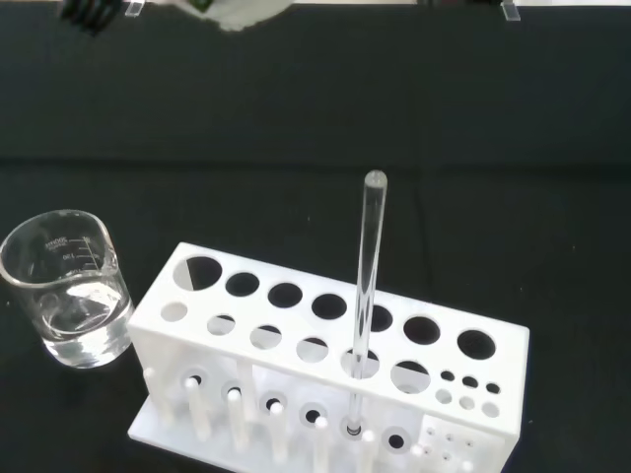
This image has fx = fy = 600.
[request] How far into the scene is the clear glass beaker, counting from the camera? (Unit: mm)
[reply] about 434 mm
